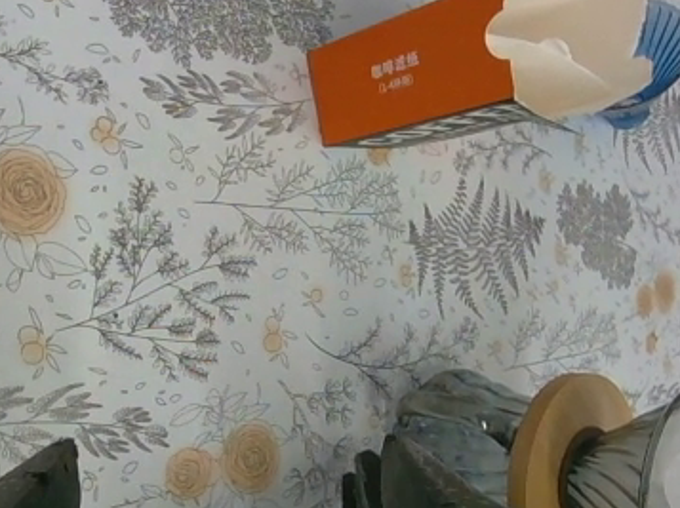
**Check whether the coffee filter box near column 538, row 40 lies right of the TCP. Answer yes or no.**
yes

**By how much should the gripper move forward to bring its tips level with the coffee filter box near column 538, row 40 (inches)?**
10.4

